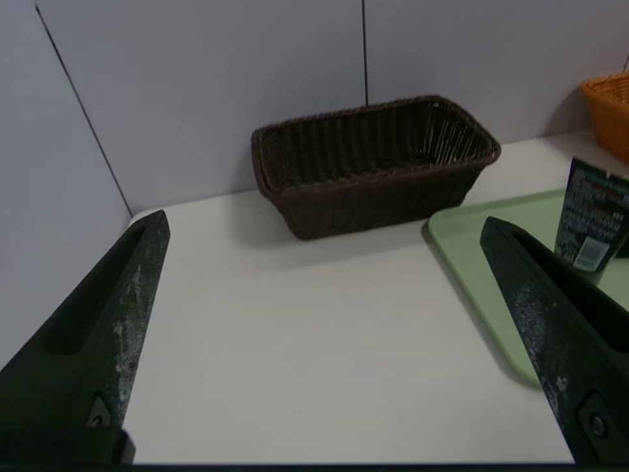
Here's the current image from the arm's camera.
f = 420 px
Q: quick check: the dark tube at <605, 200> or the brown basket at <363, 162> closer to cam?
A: The dark tube
